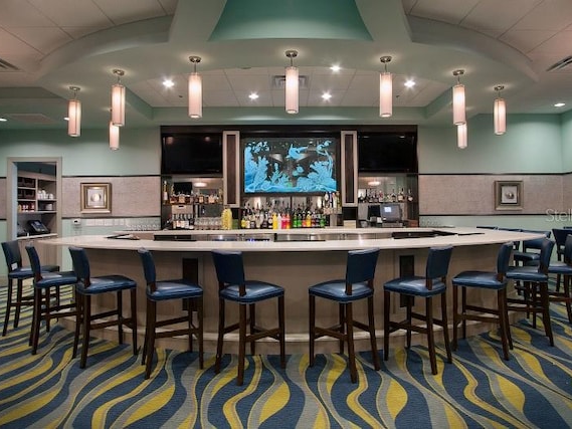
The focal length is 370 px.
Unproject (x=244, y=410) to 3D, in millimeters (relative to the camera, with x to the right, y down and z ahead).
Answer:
(-280, 1339, 2555)

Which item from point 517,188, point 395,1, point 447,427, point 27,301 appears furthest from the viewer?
point 517,188

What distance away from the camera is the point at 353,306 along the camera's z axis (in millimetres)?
3570

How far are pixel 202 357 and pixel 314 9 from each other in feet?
11.2

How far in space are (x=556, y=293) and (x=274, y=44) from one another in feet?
13.9

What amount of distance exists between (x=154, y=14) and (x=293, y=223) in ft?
14.1

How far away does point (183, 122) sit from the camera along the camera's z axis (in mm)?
7116

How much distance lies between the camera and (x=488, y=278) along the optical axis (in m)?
3.36

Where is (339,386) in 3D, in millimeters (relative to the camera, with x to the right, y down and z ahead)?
(410, 1319, 2844)

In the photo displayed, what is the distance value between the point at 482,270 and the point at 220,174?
4.89 metres

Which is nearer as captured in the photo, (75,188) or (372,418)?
(372,418)

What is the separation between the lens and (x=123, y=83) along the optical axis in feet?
15.9

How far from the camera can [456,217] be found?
729 centimetres

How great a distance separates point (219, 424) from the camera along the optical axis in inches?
94.5

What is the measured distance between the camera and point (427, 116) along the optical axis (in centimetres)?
676

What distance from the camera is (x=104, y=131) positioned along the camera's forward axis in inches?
295

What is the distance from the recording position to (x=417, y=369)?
3.10 m

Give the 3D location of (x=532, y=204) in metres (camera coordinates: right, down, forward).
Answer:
(4.94, -0.20, 7.28)

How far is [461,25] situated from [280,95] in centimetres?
303

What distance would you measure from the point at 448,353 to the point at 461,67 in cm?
326

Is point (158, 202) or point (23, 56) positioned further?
point (158, 202)

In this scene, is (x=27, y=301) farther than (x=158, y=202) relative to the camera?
No

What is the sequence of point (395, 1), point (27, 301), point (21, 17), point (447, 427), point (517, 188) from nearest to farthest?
point (447, 427) → point (395, 1) → point (21, 17) → point (27, 301) → point (517, 188)
